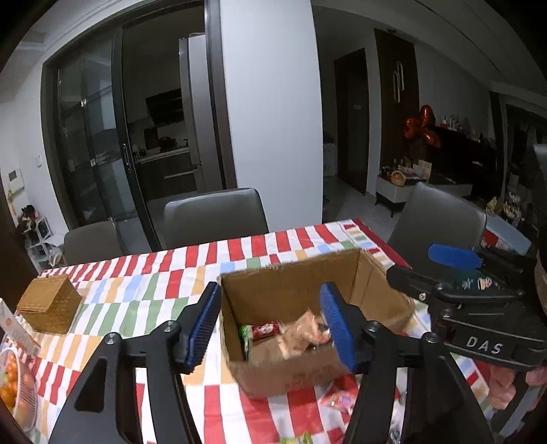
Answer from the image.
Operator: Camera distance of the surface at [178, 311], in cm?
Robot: 41.3 cm
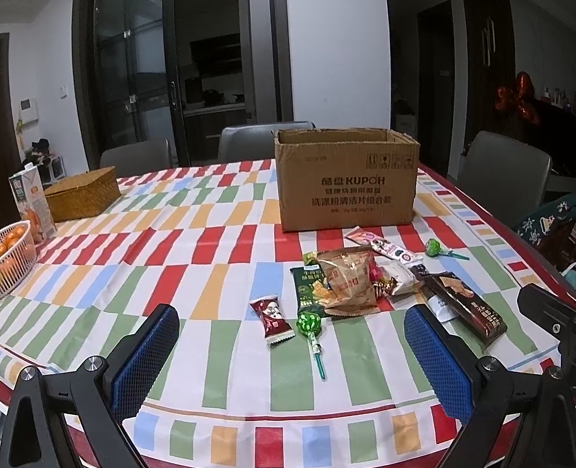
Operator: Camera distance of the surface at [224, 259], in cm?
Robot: 41.2 cm
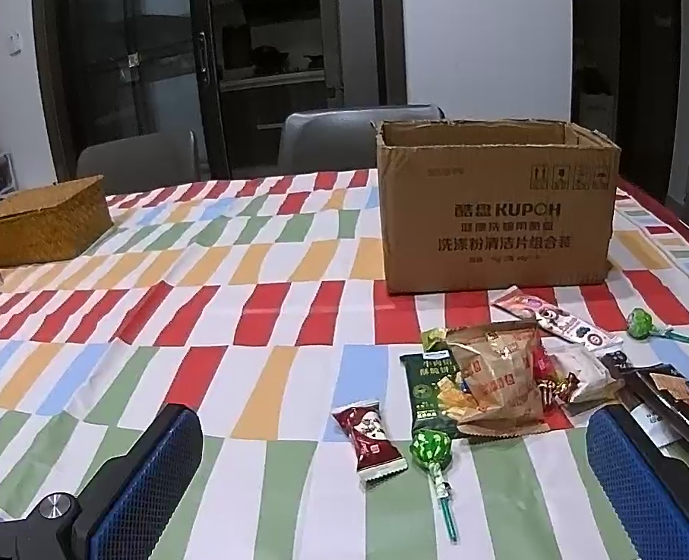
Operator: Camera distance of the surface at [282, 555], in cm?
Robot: 23.2 cm
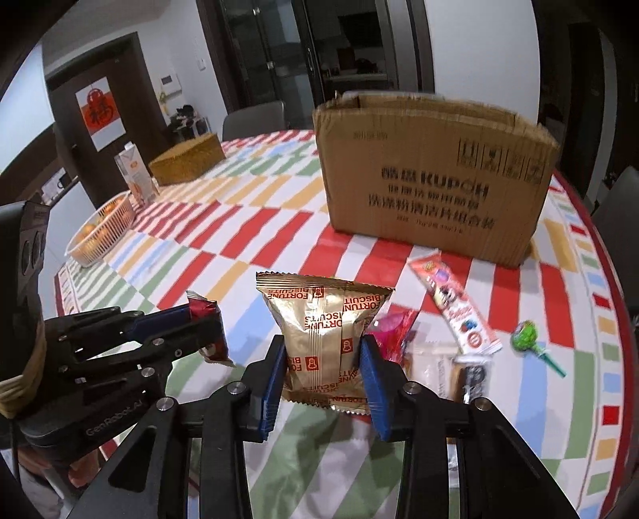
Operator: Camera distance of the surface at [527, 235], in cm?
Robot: 17.8 cm
